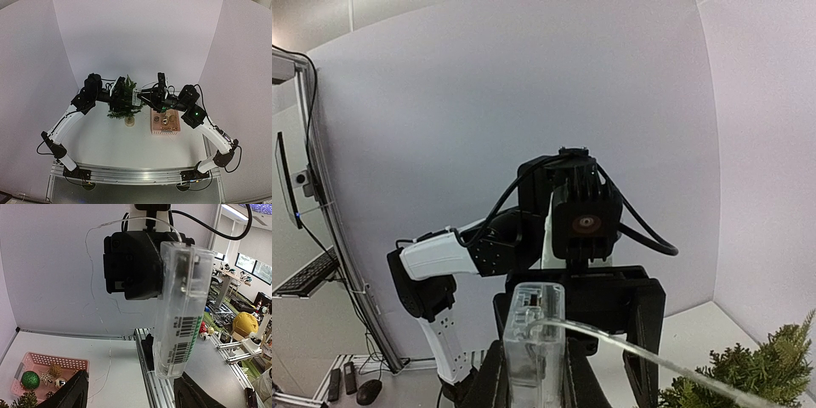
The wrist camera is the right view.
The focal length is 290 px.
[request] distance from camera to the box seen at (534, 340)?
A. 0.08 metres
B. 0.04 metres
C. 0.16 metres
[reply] A.
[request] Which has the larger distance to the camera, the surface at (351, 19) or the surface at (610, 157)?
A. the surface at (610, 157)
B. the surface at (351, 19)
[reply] B.
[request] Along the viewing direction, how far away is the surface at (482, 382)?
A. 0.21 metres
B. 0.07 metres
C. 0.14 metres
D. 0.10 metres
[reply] B.
